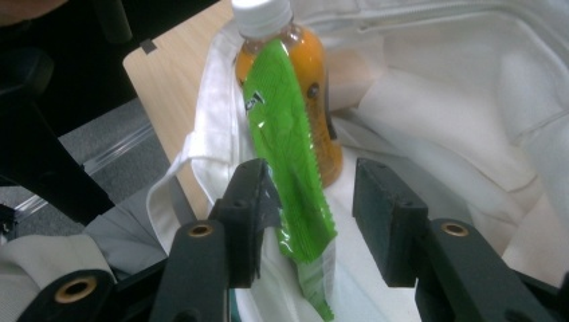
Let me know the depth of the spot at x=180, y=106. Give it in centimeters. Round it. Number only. 39
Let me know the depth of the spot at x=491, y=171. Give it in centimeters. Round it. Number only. 22
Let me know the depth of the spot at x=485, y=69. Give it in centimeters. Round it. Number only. 20
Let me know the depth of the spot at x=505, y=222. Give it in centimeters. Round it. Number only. 20
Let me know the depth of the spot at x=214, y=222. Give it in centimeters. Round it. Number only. 7
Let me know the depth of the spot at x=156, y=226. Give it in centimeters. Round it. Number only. 27
